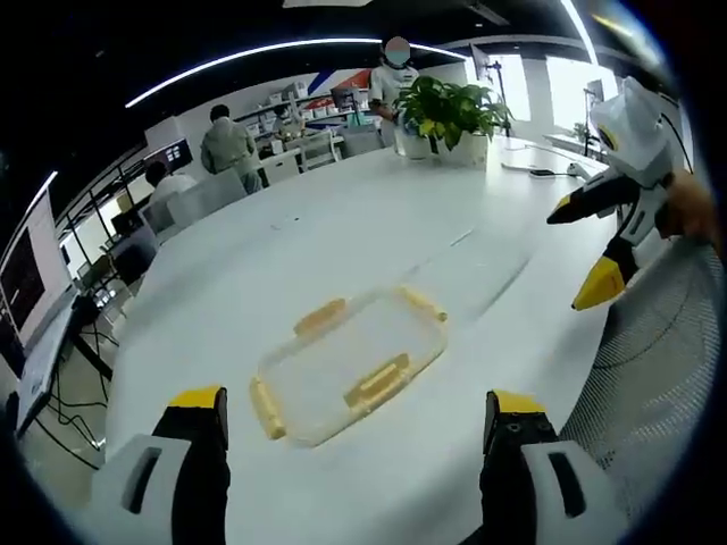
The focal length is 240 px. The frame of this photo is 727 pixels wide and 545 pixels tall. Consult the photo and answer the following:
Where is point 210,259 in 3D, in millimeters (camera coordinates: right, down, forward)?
(-370, -51, 507)

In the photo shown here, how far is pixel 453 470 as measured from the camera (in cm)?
12.3

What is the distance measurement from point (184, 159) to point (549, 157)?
487.4 cm

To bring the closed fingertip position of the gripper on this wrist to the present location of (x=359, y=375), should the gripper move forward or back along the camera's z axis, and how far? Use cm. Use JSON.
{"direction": "forward", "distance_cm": 8.4}

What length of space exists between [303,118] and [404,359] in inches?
195.52

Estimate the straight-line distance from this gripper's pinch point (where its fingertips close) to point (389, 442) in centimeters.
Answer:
8.4

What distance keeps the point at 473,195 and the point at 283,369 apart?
50.3cm

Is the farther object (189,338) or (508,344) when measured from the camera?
(189,338)

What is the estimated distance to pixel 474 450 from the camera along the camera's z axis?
13.1cm

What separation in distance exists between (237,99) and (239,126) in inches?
72.81

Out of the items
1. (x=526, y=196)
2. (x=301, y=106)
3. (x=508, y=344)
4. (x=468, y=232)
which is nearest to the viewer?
(x=508, y=344)

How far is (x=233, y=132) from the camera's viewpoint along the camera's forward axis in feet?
7.134

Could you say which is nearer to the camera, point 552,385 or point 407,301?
point 552,385

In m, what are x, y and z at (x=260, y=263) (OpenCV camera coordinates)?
(-0.186, -0.030, 0.418)

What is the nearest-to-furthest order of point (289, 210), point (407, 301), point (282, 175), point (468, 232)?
point (407, 301) → point (468, 232) → point (289, 210) → point (282, 175)

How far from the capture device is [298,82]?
3.399m

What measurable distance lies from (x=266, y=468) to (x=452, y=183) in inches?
26.47

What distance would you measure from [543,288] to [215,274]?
56.7 cm

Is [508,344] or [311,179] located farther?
[311,179]

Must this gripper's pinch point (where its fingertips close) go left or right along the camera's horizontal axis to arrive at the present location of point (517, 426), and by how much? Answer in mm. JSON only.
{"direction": "right", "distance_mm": 63}

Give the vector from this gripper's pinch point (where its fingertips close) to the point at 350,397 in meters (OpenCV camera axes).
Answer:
(-0.006, 0.043, 0.050)

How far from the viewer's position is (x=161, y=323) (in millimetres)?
342

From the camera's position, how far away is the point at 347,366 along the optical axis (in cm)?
22.0

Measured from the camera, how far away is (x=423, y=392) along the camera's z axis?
0.183 meters

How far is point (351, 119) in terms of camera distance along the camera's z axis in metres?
3.002

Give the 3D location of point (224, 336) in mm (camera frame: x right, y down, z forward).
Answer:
(-187, 77, 284)

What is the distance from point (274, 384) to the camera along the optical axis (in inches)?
8.47
